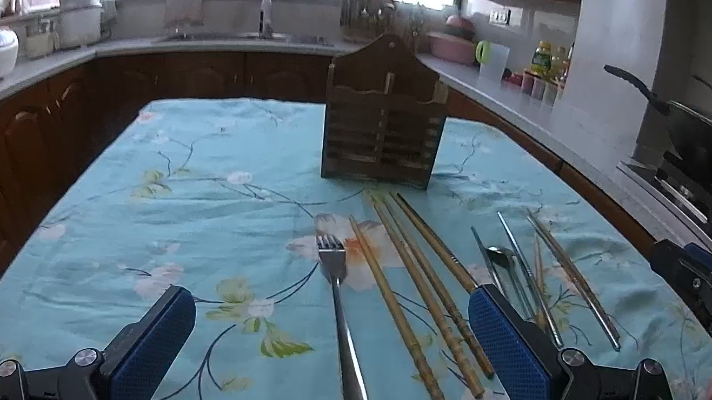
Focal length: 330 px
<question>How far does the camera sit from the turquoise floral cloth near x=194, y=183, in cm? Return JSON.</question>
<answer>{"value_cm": 37}</answer>
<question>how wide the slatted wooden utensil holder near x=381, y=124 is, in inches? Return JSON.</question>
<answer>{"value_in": 6}</answer>
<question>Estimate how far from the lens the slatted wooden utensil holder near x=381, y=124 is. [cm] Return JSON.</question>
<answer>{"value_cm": 38}</answer>
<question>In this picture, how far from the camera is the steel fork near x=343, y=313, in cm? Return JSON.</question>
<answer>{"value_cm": 24}</answer>
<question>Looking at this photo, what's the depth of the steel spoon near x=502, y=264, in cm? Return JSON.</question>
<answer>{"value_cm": 30}</answer>
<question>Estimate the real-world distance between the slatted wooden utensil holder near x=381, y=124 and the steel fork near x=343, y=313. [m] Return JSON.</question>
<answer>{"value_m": 0.23}</answer>
